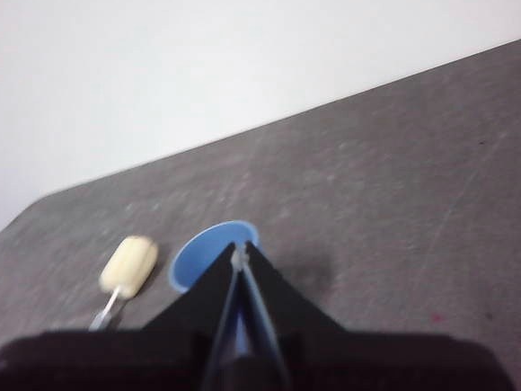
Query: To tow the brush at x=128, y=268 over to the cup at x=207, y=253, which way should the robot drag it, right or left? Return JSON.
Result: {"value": "right"}
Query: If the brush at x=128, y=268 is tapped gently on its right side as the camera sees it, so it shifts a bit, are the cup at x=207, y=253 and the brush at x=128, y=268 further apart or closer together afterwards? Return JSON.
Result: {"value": "further apart"}
